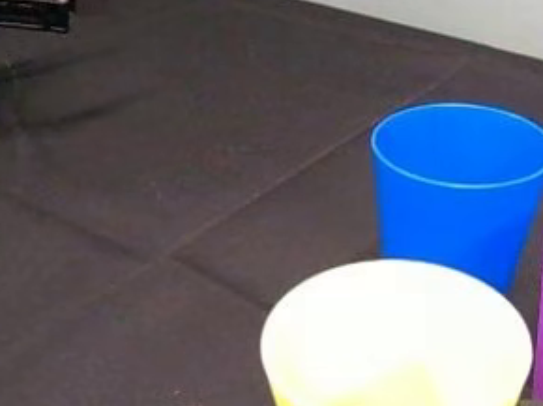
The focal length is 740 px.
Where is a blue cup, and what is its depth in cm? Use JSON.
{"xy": [461, 169], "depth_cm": 29.7}
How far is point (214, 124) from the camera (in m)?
0.456
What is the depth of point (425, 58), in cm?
53.7
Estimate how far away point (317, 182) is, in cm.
39.8
